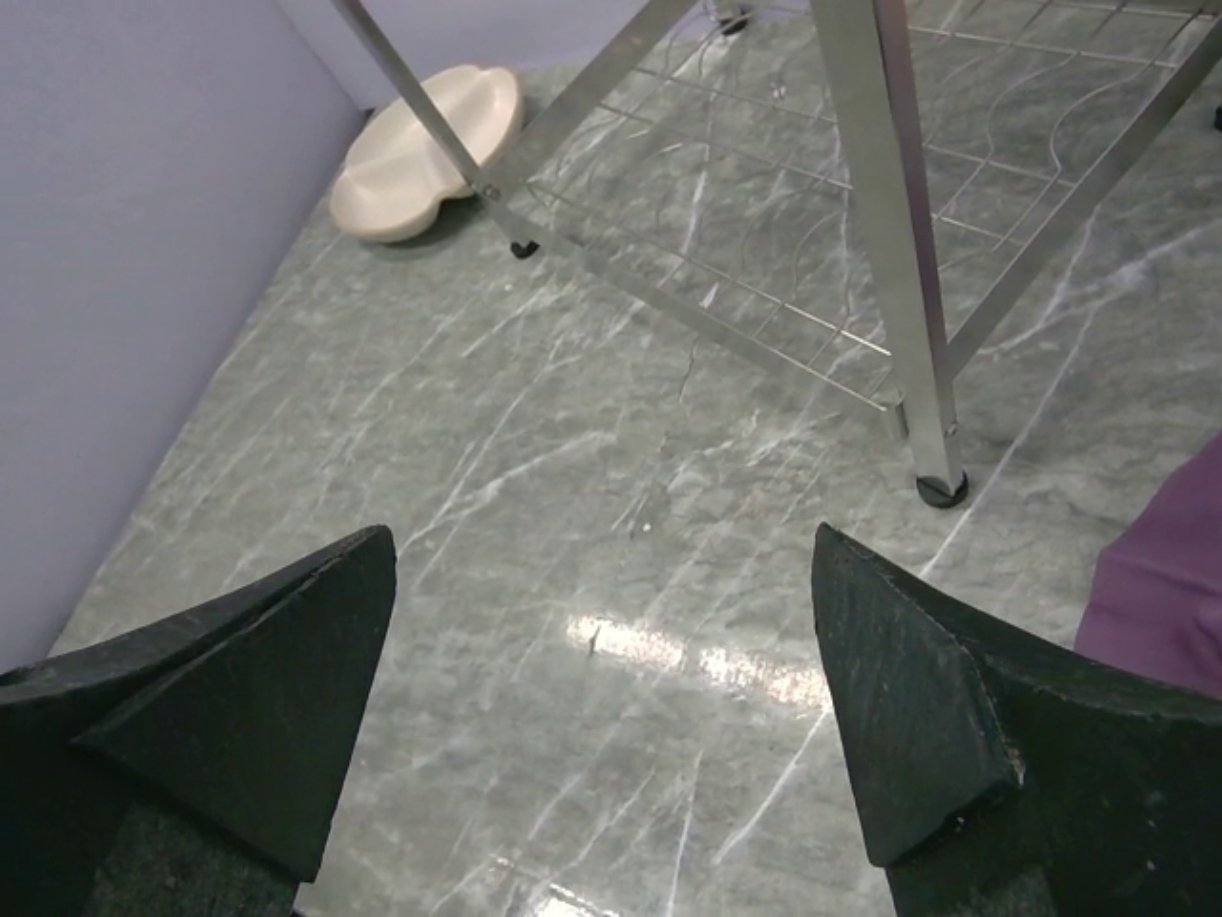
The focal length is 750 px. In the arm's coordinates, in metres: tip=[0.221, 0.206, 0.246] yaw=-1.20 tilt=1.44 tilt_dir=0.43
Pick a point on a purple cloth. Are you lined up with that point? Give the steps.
Purple cloth: at (1152, 621)
Spot straight below the gripper: (857, 751)
Gap right in the picture ≈ 0.124 m
Gap up in the picture ≈ 0.038 m
Picture right, in the arm's axes = (cos(yaw), sin(yaw)) = (cos(-1.20), sin(-1.20)) = (0.362, -0.932)
Picture up, in the arm's axes = (-sin(yaw), cos(yaw)) = (0.932, 0.362)
Move = gap right · picture right + gap up · picture up = 0.124 · (0.362, -0.932) + 0.038 · (0.932, 0.362) = (0.080, -0.102) m
Goal = tip + move = (0.221, 0.206) + (0.080, -0.102) = (0.301, 0.104) m
Length of the move = √(0.080² + (-0.102)²) = 0.130 m
Lined up (within 0.02 m)? 0.130 ≥ 0.02, so no
